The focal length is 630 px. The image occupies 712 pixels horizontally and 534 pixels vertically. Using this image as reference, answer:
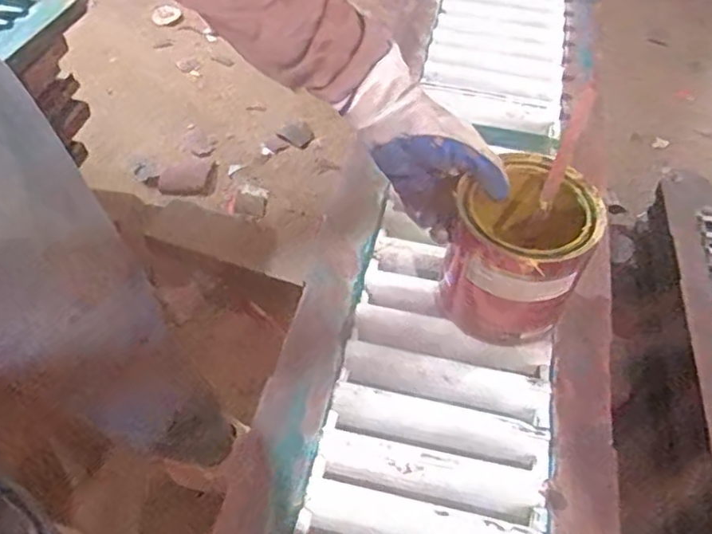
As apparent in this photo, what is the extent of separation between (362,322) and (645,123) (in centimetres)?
137.6

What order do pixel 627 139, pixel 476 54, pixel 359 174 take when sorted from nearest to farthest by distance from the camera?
pixel 476 54
pixel 359 174
pixel 627 139

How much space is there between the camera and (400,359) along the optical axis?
52.4 centimetres

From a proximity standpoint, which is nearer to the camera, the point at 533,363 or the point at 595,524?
the point at 595,524

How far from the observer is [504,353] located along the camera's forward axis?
20.54 inches

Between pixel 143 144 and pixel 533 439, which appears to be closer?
pixel 533 439

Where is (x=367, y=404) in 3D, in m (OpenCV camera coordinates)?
(0.009, 0.109, 0.498)

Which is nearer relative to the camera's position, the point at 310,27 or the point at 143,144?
the point at 310,27

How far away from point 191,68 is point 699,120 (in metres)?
1.361

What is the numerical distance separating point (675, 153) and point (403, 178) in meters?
1.334

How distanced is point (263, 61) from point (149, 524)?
2.575 feet

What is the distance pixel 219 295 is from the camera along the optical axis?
124.6 cm

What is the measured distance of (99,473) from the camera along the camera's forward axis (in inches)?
39.22

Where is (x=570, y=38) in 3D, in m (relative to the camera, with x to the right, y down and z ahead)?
(0.290, -0.309, 0.835)

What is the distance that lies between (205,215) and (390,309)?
894 mm

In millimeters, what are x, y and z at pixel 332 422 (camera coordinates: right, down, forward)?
(-18, 120, 486)

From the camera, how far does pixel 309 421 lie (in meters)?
0.491

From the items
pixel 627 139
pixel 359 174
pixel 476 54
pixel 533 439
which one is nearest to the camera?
pixel 533 439

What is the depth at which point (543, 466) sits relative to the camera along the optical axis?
466mm

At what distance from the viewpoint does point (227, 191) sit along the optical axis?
143.1cm

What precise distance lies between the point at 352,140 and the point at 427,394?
3.566 ft

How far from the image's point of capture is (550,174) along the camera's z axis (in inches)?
19.83

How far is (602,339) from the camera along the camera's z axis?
551mm
